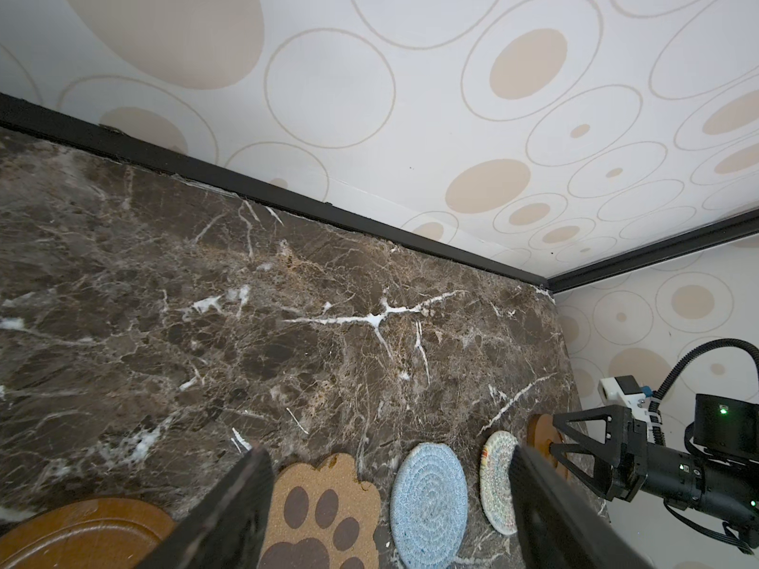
**How far ahead along the tool axis is the blue-grey woven coaster at column 429, row 506 from the TCP?
(a) 24 cm
(b) 13 cm**
(b) 13 cm

**In the image from the wrist camera, what shift lines the gripper up on the paw coaster at column 324, row 510?
(a) 5 cm to the right / 17 cm up
(b) 5 cm to the right / 17 cm down
(c) 5 cm to the left / 17 cm up
(d) 5 cm to the left / 17 cm down**
(d) 5 cm to the left / 17 cm down

**Looking through the gripper camera, what's the vertical distance between the gripper's aim line and the blue-grey woven coaster at column 429, row 506?
(a) 24 cm up
(b) 24 cm down**
(b) 24 cm down

**Could you work out how far sideways the hand must move to line up with the blue-grey woven coaster at column 429, row 506?
(a) 4 cm to the right
(b) 4 cm to the left**
(a) 4 cm to the right

**left or right of the jaws: the wooden disc at column 106, row 532
(a) left
(b) right**
(a) left

**Given the wrist camera frame, should the end effector be moved up or down to point directly at the wooden disc at column 106, row 532?
(a) down
(b) up**
(a) down

**Moving forward 2 cm along where it's aimed, does the hand stay short of the wooden disc at column 106, row 532?
(a) Yes
(b) No**
(a) Yes

